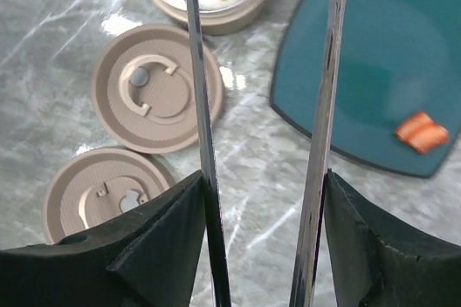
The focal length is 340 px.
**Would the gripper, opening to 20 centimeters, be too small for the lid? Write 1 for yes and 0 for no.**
0

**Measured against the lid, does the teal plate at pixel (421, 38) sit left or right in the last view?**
right

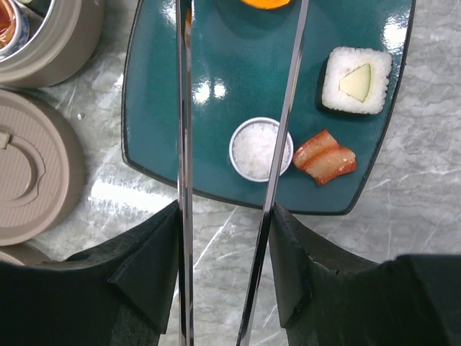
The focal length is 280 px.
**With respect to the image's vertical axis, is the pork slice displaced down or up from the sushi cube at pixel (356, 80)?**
down

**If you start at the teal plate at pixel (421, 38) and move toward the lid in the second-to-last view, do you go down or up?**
down

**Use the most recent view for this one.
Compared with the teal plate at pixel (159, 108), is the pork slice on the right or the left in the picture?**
right

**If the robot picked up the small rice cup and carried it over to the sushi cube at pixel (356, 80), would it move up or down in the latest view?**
up

